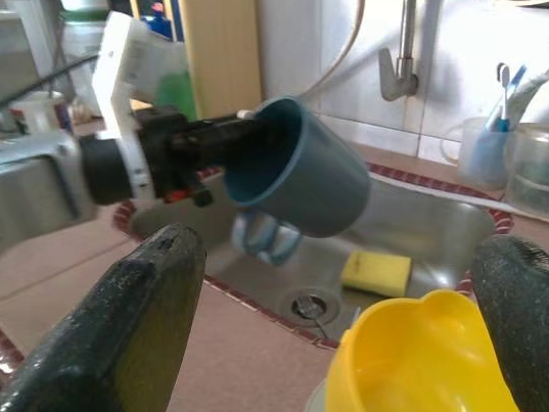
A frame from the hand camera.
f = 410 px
(1) Pushing it away from the image centre, which direction does the sponge go: right or left?
Solution: right
(2) Which way should the sponge be pushed to move it toward the nearest side edge of the photo, right or left?
Solution: right
